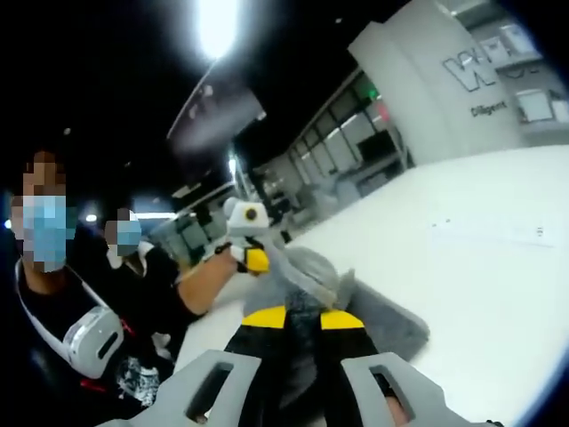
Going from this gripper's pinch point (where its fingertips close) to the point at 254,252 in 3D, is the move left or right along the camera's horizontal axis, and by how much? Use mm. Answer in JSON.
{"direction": "left", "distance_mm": 90}

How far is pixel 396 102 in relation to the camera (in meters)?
1.897

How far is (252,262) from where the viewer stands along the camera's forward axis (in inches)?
13.45

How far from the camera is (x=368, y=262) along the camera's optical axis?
28.1 cm

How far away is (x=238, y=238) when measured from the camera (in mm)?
340

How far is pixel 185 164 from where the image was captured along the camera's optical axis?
2.527 ft

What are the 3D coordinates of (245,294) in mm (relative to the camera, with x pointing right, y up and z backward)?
(-114, -160, -391)

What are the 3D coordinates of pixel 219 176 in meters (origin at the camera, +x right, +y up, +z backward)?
(-2.009, 1.189, -4.485)

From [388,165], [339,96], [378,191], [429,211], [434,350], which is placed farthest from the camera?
[339,96]

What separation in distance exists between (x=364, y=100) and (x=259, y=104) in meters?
3.546

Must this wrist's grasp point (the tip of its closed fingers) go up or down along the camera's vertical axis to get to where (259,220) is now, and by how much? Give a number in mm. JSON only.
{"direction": "up", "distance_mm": 60}

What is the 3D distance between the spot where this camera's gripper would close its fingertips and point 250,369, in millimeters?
83

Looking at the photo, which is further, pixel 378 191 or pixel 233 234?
pixel 378 191

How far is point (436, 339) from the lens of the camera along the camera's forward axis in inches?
3.97

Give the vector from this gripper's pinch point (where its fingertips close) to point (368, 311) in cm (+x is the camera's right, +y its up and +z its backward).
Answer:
(6.6, -4.1, -4.9)

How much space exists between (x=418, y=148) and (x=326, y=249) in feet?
8.128

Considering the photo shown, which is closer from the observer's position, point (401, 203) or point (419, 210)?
point (419, 210)

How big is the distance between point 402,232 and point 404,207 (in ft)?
0.435

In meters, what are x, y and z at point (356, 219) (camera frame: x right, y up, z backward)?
(0.170, 0.009, -0.523)

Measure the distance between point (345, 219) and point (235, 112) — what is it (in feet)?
1.669

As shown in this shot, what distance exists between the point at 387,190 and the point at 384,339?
617 mm

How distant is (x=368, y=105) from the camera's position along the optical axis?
9.775ft

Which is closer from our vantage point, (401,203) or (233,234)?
(233,234)

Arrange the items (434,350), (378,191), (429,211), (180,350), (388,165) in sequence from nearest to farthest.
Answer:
(434,350)
(180,350)
(429,211)
(378,191)
(388,165)

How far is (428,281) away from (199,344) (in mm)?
364

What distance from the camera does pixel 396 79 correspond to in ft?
5.482

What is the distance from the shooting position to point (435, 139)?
1.730 metres
